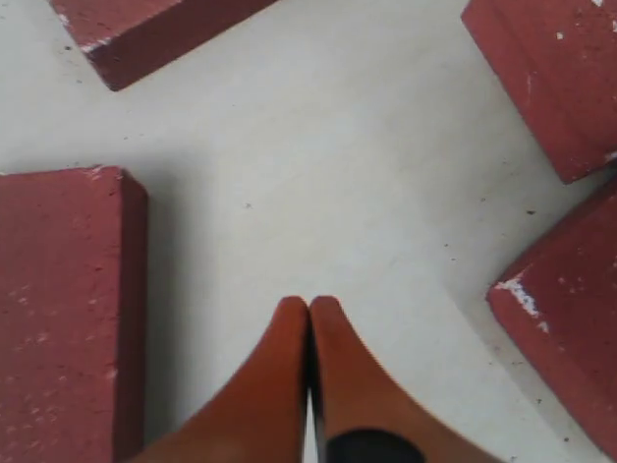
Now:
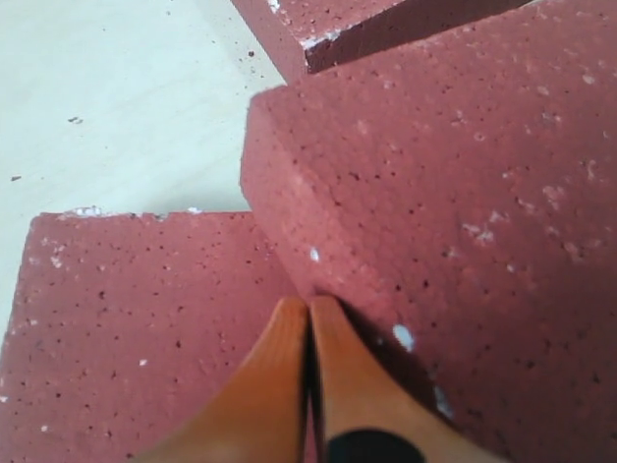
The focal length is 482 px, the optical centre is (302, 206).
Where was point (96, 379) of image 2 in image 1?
out of view
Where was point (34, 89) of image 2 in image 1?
out of view
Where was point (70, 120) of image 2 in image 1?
out of view
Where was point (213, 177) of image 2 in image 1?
[39, 146]
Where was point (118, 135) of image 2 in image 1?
out of view
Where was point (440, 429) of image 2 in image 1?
on the gripper
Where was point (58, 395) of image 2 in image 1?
out of view
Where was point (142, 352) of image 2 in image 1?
out of view
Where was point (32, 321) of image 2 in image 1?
out of view
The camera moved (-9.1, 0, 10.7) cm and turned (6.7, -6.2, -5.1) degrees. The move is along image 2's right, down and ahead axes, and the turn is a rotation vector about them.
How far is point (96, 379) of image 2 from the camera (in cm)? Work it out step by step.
In image 1: out of view, so can't triangulate
Estimated depth ≈ 14.7 cm
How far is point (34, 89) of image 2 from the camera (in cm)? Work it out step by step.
In image 1: out of view, so can't triangulate
Estimated depth ≈ 25.4 cm
